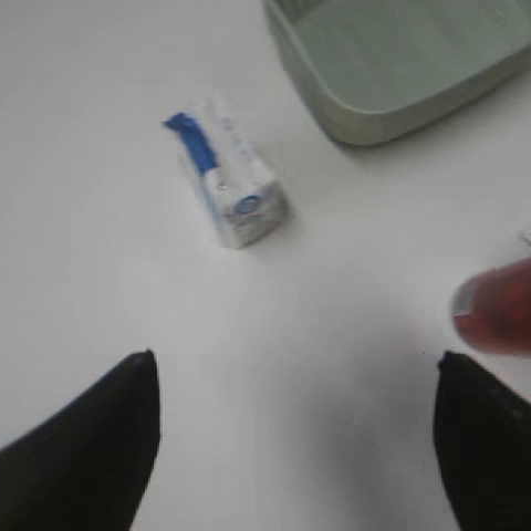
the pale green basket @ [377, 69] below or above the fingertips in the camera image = Above.
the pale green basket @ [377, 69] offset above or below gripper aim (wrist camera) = 57 millimetres up.
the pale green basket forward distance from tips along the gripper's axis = 332 millimetres.
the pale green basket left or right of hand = Right.
